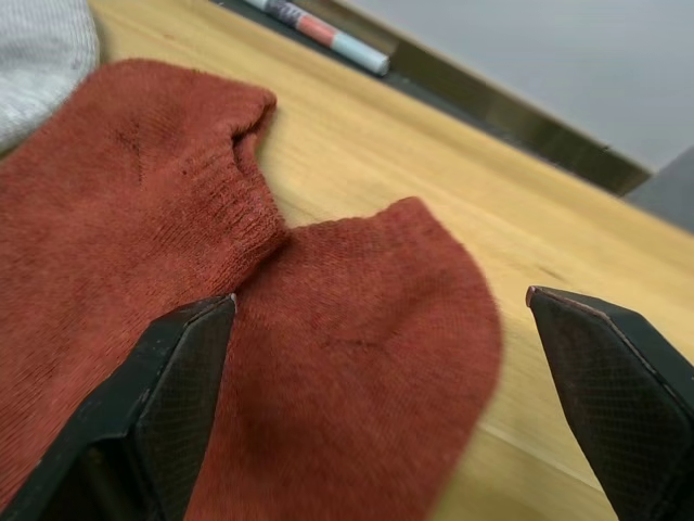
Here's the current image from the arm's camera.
what is distance of point column 126, row 138 to the camera
[metres] Round it. Digits only.
=> 0.14
What's the camera depth reading for the rust red sock @ column 358, row 358? [metres] Round it. Digits only.
=> 0.12
Depth to point column 486, row 316, please. [metres] Round it. Digits only.
=> 0.13
Camera-to-point column 669, row 284 range? [metres] Round it. Digits only.
=> 0.15
what's the real distance the rust red sock @ column 358, row 358 to point column 604, row 459
[metres] Round it. Digits only.
=> 0.06
